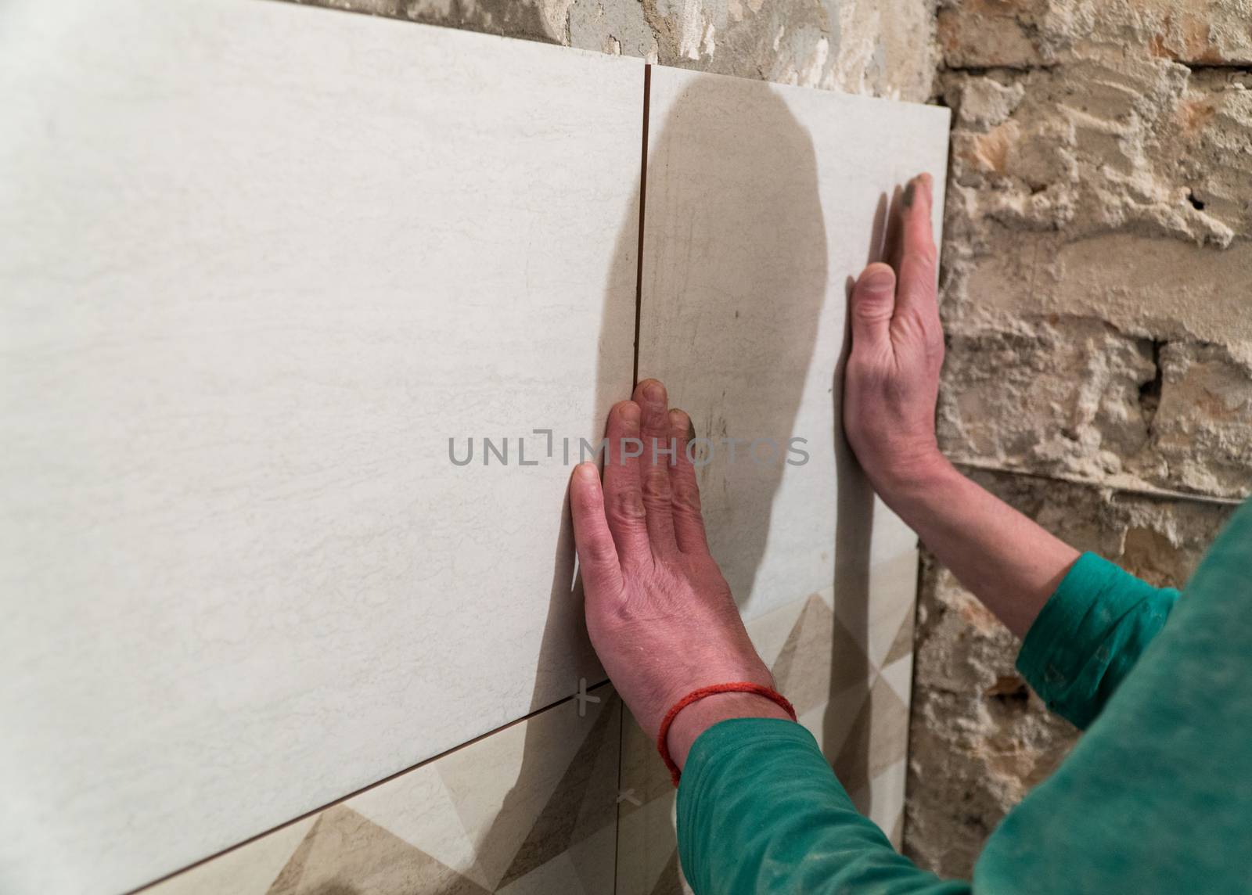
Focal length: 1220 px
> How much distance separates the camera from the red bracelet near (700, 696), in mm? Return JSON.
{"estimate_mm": 605}
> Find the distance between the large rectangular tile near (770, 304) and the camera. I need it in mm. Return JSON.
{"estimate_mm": 707}
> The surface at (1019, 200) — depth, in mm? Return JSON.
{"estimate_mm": 814}
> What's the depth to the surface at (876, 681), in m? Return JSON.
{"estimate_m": 0.886}
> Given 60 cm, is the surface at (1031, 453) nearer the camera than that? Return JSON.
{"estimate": false}
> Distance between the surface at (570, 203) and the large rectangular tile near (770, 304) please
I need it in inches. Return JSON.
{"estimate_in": 6.7}
